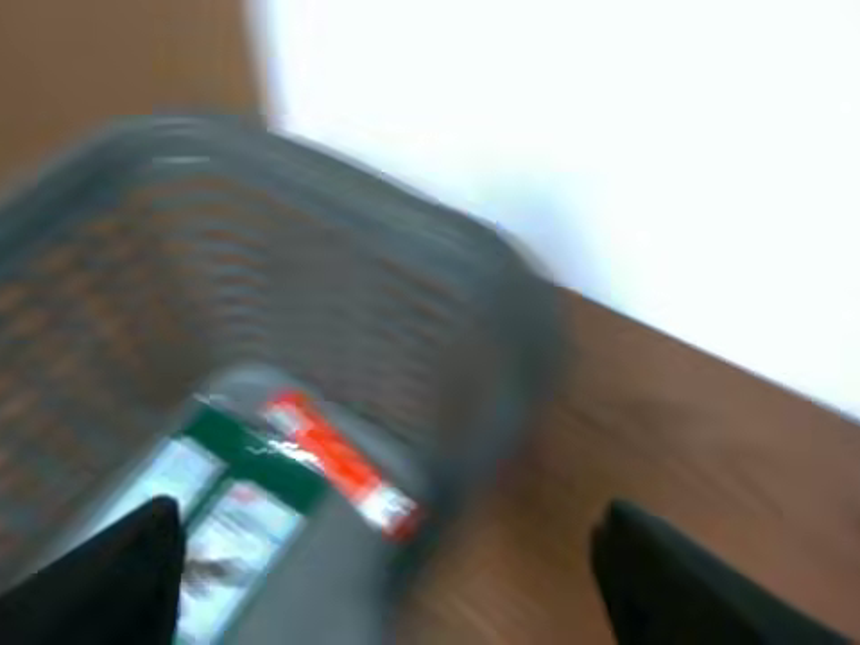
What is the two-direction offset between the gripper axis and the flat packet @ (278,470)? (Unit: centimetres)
8.8 centimeters left, 25.0 centimeters down
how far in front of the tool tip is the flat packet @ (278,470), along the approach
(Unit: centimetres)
30.8 centimeters
